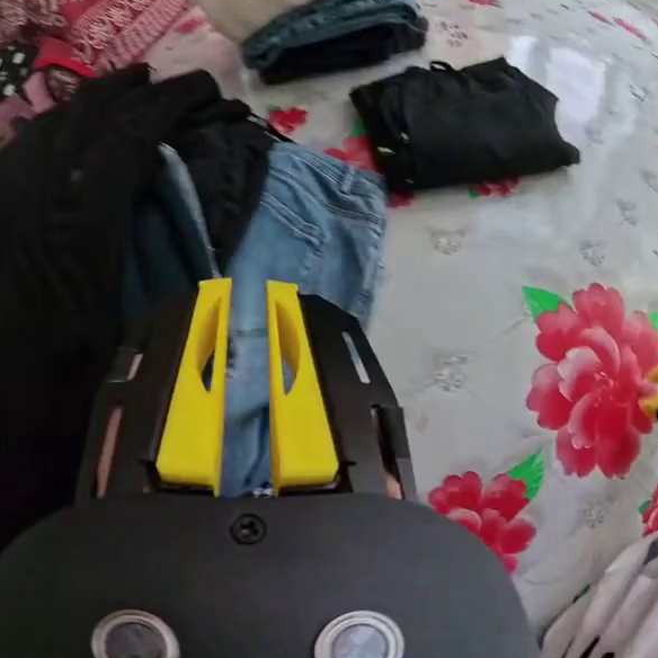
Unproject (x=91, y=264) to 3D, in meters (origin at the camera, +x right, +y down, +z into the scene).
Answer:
(-0.178, -0.045, 0.190)

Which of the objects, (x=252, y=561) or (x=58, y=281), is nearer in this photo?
(x=252, y=561)

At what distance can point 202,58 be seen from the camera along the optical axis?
58.9 centimetres

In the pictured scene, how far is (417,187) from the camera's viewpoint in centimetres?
37.6

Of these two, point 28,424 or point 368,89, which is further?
point 368,89

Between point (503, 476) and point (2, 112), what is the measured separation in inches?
55.38

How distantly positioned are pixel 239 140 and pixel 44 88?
867 millimetres

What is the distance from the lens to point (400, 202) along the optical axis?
0.393m

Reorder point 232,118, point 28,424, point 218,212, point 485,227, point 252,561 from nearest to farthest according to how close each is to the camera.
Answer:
point 252,561 → point 28,424 → point 218,212 → point 232,118 → point 485,227

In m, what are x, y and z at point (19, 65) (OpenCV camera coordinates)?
(-0.861, -0.754, 0.391)

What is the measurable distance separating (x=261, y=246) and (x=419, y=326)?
0.190 meters

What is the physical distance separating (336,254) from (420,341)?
0.134 m

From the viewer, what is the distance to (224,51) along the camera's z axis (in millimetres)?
581

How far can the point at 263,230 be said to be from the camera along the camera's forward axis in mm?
302

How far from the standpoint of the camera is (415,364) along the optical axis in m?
0.338

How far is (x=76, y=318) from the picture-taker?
184mm

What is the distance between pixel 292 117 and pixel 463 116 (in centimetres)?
28.8

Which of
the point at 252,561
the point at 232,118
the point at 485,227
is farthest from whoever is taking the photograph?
the point at 485,227

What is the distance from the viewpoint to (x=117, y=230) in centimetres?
19.7

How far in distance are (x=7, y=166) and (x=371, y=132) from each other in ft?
1.531

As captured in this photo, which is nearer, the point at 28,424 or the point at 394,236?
the point at 28,424

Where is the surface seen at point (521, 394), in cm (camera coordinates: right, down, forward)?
(20.7, 7.4, 31.2)

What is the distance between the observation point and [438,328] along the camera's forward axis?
1.130 feet
